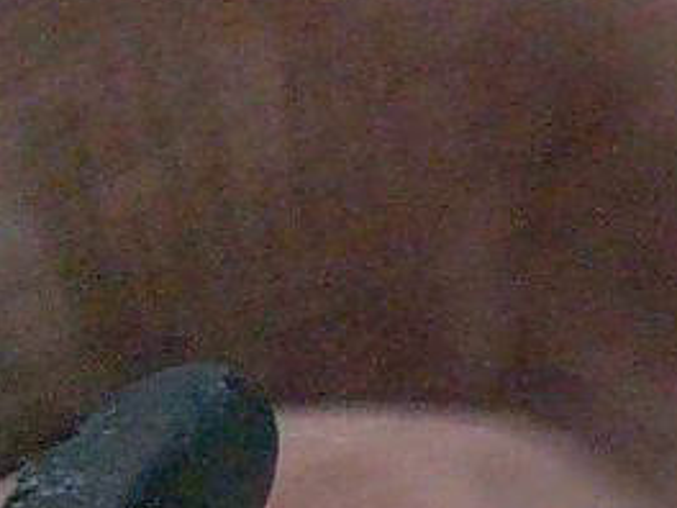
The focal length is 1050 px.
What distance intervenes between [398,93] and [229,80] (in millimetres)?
120

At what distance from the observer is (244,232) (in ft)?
2.499

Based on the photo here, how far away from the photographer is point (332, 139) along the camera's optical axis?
2.418 feet

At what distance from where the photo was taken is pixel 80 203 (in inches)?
30.41

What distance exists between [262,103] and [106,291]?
0.579ft

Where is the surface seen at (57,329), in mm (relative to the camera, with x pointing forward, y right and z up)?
(794, -200, -57)

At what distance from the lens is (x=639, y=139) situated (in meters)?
0.602

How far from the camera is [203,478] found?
8.5 cm

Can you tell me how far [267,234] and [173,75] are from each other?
12.6cm

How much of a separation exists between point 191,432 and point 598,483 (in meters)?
0.640

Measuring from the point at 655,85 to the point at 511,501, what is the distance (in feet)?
0.927

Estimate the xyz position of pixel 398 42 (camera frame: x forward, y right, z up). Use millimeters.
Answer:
(719, 42, 141)

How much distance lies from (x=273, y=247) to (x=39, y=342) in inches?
7.26

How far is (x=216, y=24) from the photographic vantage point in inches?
29.84

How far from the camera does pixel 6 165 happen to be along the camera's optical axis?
77.1cm

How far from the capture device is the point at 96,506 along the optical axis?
7.3 centimetres

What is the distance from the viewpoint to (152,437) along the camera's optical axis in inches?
3.23

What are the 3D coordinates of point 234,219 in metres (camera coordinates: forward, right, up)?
(0.762, -0.071, 0.023)
